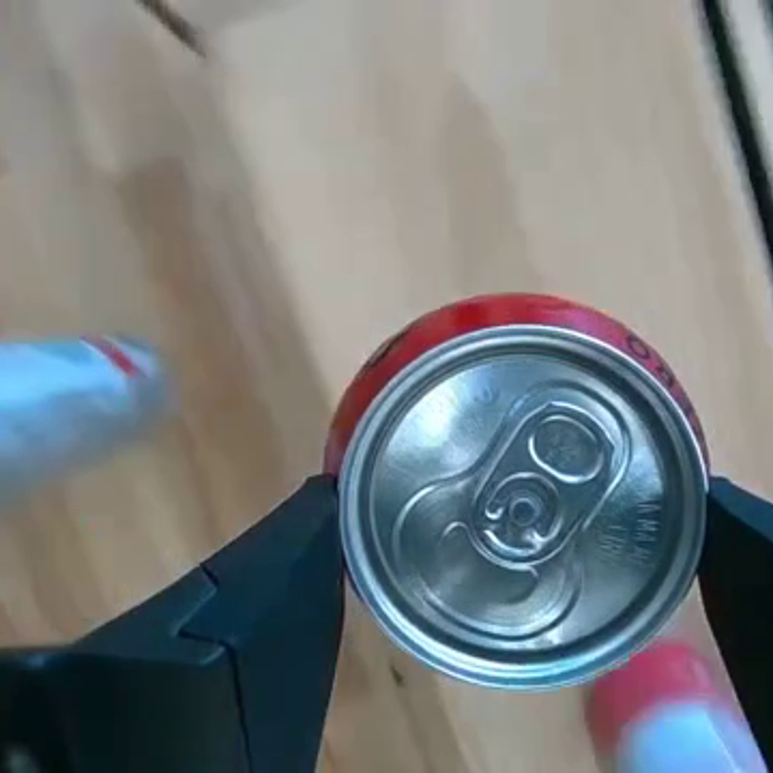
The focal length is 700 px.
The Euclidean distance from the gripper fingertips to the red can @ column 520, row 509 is 0.7 centimetres.
